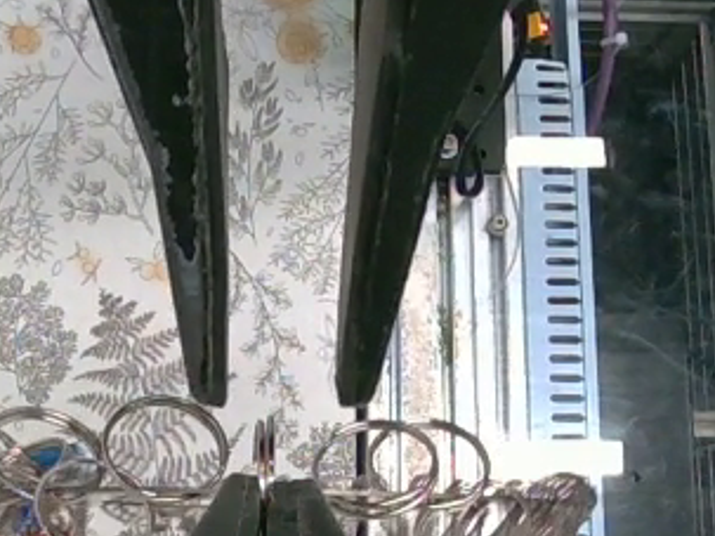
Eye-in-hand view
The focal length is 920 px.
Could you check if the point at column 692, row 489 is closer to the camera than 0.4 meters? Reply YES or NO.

NO.

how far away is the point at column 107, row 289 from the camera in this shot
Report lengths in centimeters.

Close to 50.9 centimeters.

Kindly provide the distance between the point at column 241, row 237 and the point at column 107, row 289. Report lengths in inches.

3.2 inches or so.

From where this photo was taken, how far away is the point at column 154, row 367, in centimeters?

It's roughly 49.9 centimeters from the lens.

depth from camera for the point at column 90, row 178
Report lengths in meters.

Close to 0.527 meters.

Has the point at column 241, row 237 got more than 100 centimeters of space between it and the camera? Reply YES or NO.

NO.

